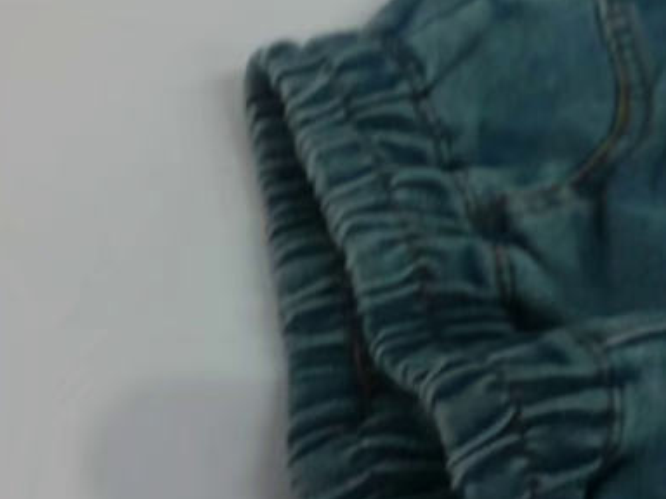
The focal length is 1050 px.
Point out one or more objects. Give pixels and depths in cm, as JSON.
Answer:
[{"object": "gathered waistband", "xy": [420, 361], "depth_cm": 24.0}]

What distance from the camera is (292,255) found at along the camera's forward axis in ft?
0.887

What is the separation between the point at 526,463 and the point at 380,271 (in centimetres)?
5.8

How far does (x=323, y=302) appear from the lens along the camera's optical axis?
0.263m

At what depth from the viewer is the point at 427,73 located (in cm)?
29.7

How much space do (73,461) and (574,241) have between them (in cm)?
13.7

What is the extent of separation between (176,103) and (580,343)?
0.432 ft

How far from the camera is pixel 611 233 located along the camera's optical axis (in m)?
0.280

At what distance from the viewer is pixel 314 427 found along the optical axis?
0.830 feet

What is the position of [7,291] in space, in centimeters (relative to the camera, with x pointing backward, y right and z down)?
(-26.8, -8.1, 1.1)

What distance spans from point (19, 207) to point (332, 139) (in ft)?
0.271

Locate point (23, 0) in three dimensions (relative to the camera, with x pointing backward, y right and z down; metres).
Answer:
(-0.312, -0.089, -0.071)

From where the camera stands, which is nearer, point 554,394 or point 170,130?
point 554,394

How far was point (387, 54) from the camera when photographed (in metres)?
0.297

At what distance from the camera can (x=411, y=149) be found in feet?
0.925

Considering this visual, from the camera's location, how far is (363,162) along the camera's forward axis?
0.275 meters

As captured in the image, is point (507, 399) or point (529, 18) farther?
point (529, 18)
